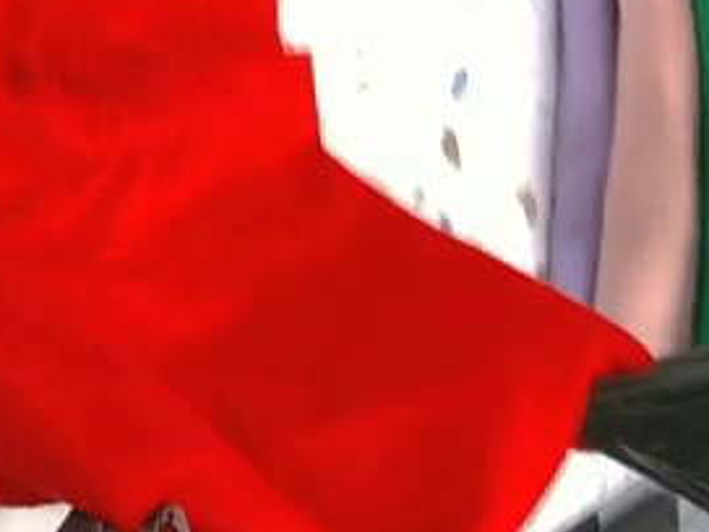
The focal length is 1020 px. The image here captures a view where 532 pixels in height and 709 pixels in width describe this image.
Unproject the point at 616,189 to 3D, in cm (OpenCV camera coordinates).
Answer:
(11.0, -3.2, 46.4)

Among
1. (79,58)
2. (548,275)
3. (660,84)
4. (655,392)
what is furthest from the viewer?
(548,275)

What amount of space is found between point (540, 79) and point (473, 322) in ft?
0.78

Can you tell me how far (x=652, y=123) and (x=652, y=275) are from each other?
0.06 meters

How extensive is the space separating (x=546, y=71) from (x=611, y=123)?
0.04 m

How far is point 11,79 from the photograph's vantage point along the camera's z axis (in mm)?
261

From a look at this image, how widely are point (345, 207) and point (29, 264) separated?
10.1 cm

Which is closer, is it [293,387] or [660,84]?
[293,387]

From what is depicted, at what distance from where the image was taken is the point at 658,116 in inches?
17.64

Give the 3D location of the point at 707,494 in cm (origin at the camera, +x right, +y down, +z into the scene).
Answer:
(8.1, 5.4, 24.8)

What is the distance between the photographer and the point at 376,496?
0.23 meters

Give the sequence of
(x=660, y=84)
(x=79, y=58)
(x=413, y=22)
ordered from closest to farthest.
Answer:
(x=79, y=58) → (x=413, y=22) → (x=660, y=84)

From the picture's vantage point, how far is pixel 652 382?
24.8 centimetres

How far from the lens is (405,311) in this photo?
274 mm

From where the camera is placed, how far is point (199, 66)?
1.006 feet

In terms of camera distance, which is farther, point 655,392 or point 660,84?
point 660,84

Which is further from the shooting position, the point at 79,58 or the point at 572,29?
the point at 572,29

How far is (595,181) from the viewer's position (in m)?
0.47

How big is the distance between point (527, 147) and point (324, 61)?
0.445ft

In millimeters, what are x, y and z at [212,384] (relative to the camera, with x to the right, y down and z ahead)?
(-37, 31, 264)

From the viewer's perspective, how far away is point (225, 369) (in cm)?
26.9

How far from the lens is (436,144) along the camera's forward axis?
0.42m

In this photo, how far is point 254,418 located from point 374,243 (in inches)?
2.83
